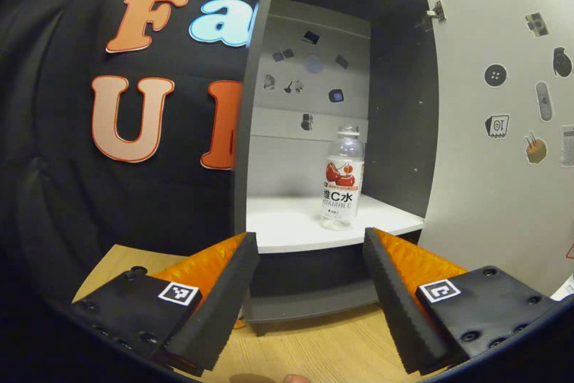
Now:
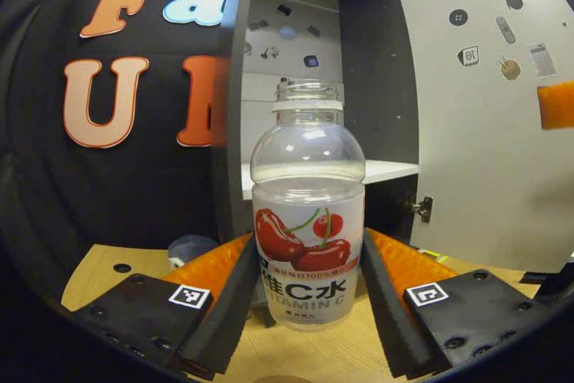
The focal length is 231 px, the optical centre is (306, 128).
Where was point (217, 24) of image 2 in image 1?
[244, 45]
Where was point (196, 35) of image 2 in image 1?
[223, 56]
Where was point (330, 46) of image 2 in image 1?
[358, 79]
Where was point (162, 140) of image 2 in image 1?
[186, 160]
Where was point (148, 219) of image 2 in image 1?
[168, 229]
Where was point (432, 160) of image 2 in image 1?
[437, 219]
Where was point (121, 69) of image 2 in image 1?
[147, 89]
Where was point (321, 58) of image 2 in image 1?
[347, 92]
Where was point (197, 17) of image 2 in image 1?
[224, 36]
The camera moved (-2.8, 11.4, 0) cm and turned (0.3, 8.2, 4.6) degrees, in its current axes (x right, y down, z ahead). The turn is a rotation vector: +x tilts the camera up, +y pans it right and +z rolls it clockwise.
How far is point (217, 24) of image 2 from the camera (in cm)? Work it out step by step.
In image 1: (244, 45)
Lens distortion: too large to triangulate
Depth by eye ~ 69.5 cm
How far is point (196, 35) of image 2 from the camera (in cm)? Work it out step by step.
In image 1: (223, 56)
Lens distortion: too large to triangulate
Depth by eye ~ 65.4 cm
